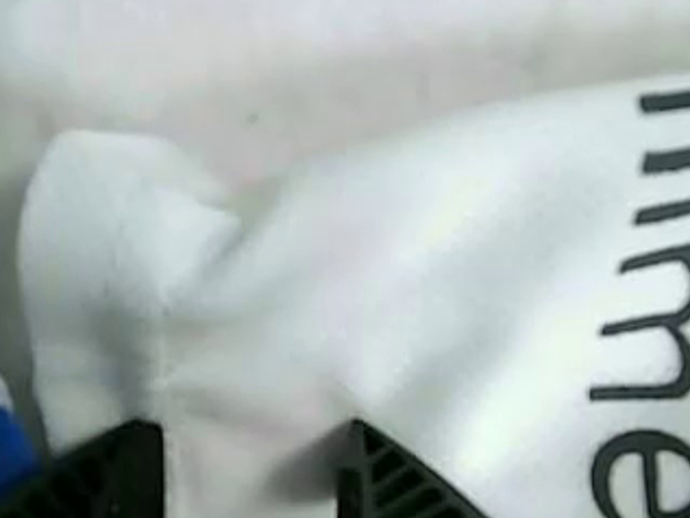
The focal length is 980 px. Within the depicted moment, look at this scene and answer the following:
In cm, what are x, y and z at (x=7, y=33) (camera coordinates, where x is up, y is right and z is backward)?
(2.9, -4.3, -12.3)

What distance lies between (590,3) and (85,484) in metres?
0.088

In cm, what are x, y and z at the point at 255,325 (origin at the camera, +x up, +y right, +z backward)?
(-0.9, -1.2, -13.0)

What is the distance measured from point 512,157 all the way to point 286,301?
3.5 cm

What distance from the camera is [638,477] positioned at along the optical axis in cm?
14.8

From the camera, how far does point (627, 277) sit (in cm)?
14.4

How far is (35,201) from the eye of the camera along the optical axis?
0.407 ft

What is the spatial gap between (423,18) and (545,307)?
4.3 cm

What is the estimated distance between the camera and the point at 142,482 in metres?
0.122

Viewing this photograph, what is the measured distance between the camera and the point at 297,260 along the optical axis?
0.130 meters

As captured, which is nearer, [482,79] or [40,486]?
[40,486]

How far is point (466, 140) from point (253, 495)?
0.056 metres

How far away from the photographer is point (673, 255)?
0.473 ft

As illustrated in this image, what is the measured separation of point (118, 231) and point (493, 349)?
54 mm

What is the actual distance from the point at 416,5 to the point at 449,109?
0.014m

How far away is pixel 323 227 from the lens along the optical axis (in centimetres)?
12.9

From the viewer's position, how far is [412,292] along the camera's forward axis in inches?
5.36

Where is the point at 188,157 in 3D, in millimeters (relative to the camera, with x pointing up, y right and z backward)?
(13, -20, -127)

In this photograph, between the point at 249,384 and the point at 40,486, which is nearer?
the point at 40,486

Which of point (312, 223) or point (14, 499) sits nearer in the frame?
point (14, 499)

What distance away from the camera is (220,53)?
12.6 centimetres
